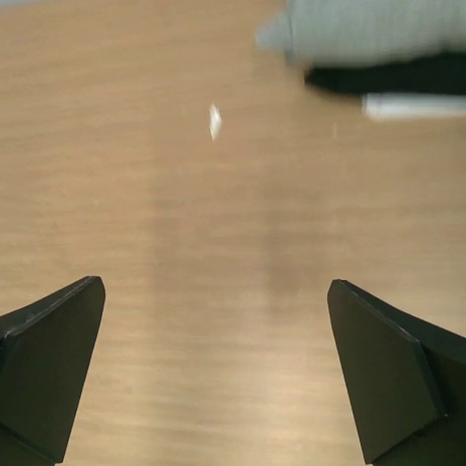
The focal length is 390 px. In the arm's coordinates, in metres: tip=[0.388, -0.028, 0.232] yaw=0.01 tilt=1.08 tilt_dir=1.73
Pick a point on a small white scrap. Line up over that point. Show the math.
Small white scrap: pixel (215, 118)
Spot straight below the gripper: (283, 303)
Gap right in the picture ≈ -0.063 m
Gap up in the picture ≈ 0.185 m
Picture right, in the arm's axes = (cos(yaw), sin(yaw)) = (cos(0.01), sin(0.01)) = (1.000, 0.010)
Picture up, in the arm's axes = (-sin(yaw), cos(yaw)) = (-0.010, 1.000)
Move = gap right * picture right + gap up * picture up = -0.063 * (1.000, 0.010) + 0.185 * (-0.010, 1.000) = (-0.065, 0.184) m
New position = tip + move = (0.388, -0.028) + (-0.065, 0.184) = (0.323, 0.156) m
Distance to move = sqrt((-0.065)^2 + 0.184^2) = 0.195 m
Lined up before moving (within 0.02 m)? 0.195 >= 0.02, so no
